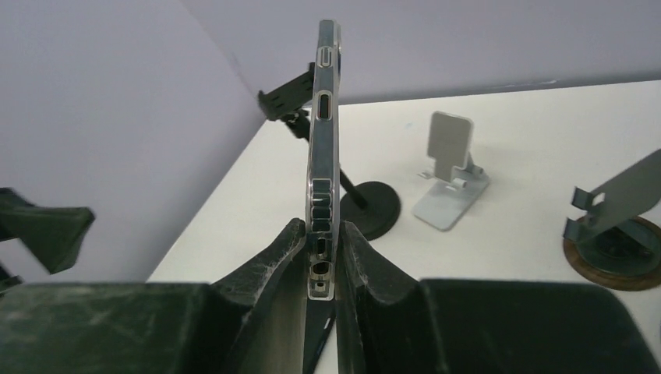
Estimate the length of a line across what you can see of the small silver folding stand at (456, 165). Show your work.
True span ≈ 15.6 cm
Edges: (443, 231), (466, 118)
Apparent span = √((466 - 443)² + (231 - 118)²) = 115 px
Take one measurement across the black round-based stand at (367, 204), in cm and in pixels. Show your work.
True span ≈ 7.8 cm
Edges: (353, 192), (393, 225)
Apparent span = √((393 - 353)² + (225 - 192)²) = 52 px
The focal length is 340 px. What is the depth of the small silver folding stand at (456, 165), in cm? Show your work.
Distance = focal length · true span / apparent span = 340 · 15.6 / 115 = 46.1 cm
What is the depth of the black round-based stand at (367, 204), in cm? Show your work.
Distance = focal length · true span / apparent span = 340 · 7.8 / 52 = 51.0 cm
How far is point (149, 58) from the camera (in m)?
0.75
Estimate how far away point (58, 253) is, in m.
0.29
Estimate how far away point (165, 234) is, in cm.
81.1
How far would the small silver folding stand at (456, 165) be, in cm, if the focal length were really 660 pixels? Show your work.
Distance = focal length · true span / apparent span = 660 · 15.6 / 115 = 89.5 cm
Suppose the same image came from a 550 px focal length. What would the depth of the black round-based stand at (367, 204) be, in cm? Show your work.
Distance = focal length · true span / apparent span = 550 · 7.8 / 52 = 82.5 cm
